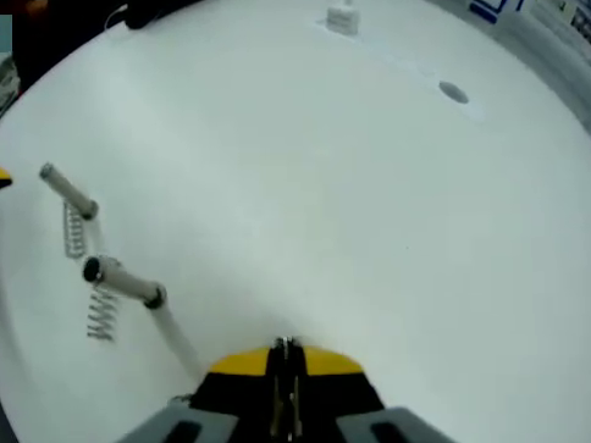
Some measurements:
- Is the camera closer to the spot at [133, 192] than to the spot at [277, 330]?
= no
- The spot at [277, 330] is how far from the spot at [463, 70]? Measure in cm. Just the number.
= 40.4
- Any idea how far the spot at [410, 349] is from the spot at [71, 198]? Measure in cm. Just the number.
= 23.3
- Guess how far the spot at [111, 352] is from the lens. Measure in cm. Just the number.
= 11.0
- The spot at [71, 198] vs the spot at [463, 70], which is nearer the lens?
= spot at [71, 198]
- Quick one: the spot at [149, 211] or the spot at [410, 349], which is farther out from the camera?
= spot at [149, 211]
